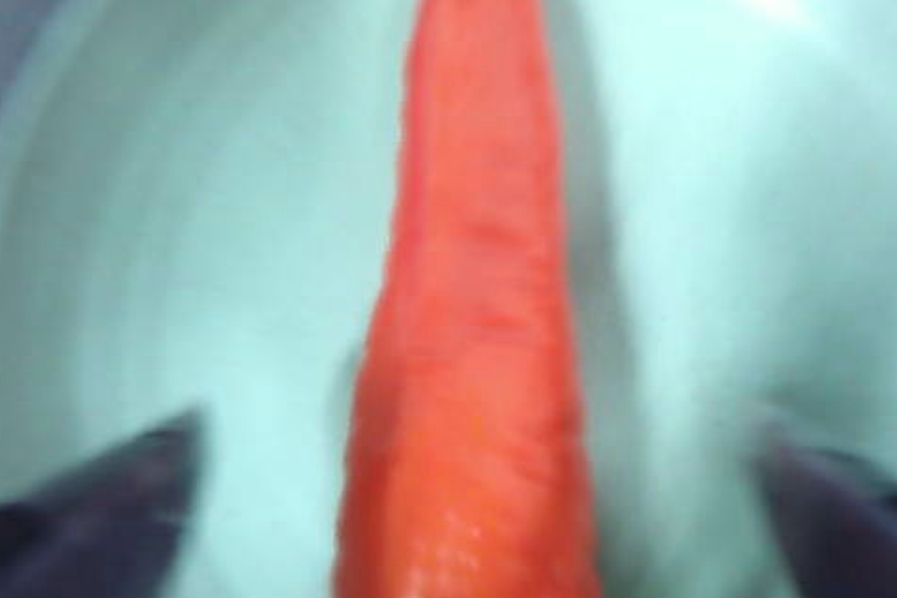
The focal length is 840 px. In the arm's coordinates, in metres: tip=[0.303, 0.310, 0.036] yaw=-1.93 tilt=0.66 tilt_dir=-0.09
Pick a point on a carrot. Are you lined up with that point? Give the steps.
Carrot: at (467, 360)
Where the gripper would land if it went straight down: (480, 426)
Offset right in the picture ≈ 0.000 m
Offset up in the picture ≈ 0.009 m
Picture right, in the arm's axes = (cos(yaw), sin(yaw)) = (cos(-1.93), sin(-1.93)) = (-0.352, -0.936)
Picture up, in the arm's axes = (-sin(yaw), cos(yaw)) = (0.936, -0.352)
Move = offset right * picture right + offset up * picture up = 0.000 * (-0.352, -0.936) + 0.009 * (0.936, -0.352) = (0.008, -0.003) m
Target = tip + move = (0.303, 0.310) + (0.008, -0.003) = (0.311, 0.307) m
Distance to move = sqrt(0.008^2 + (-0.003)^2) = 0.009 m
Lined up (within 0.02 m)? 0.009 < 0.02, so yes
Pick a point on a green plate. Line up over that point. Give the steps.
Green plate: at (804, 192)
Where the gripper would land if it went straight down: (480, 426)
Offset right in the picture ≈ 0.055 m
Offset up in the picture ≈ 0.042 m
Picture right, in the arm's axes = (cos(yaw), sin(yaw)) = (cos(-1.93), sin(-1.93)) = (-0.352, -0.936)
Picture up, in the arm's axes = (-sin(yaw), cos(yaw)) = (0.936, -0.352)
Move = offset right * picture right + offset up * picture up = 0.055 * (-0.352, -0.936) + 0.042 * (0.936, -0.352) = (0.020, -0.066) m
Target = tip + move = (0.303, 0.310) + (0.020, -0.066) = (0.323, 0.244) m
Distance to move = sqrt(0.020^2 + (-0.066)^2) = 0.069 m
Lined up already (within 0.02 m)? 0.069 >= 0.02, so no
